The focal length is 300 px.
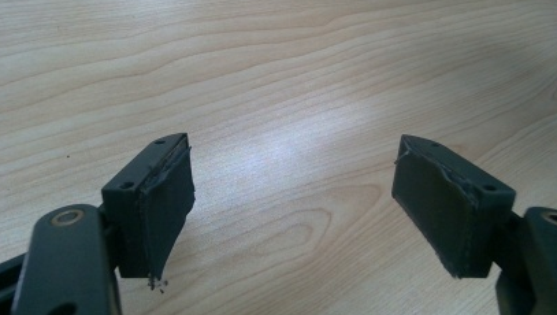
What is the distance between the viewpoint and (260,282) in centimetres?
12.9

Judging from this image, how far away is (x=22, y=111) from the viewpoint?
0.433 feet

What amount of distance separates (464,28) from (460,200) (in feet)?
0.91

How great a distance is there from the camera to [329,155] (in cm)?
16.9

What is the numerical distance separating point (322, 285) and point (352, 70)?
0.14 meters

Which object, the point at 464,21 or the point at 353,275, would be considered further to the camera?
the point at 464,21

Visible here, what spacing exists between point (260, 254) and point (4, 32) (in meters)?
0.17

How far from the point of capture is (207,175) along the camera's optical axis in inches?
5.66

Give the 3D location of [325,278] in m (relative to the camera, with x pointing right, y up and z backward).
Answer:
(0.022, -0.056, -0.138)

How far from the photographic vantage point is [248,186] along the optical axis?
14.7cm

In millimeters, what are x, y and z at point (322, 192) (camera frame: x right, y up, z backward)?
(23, -18, -158)

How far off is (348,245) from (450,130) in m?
0.12

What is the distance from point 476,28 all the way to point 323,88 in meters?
0.20

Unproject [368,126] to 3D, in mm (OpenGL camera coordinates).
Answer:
(57, 19, -187)

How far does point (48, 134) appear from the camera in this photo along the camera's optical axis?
13.1cm

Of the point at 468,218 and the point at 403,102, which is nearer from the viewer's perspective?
the point at 468,218

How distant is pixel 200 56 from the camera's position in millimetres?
174

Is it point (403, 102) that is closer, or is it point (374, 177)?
point (374, 177)

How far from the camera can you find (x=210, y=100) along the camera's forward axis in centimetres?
16.3

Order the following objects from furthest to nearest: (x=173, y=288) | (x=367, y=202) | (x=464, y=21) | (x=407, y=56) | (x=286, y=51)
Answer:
(x=464, y=21) → (x=407, y=56) → (x=286, y=51) → (x=367, y=202) → (x=173, y=288)

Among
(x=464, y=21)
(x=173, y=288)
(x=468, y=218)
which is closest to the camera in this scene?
(x=468, y=218)

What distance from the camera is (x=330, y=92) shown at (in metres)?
0.19

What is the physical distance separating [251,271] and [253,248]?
0.40 inches
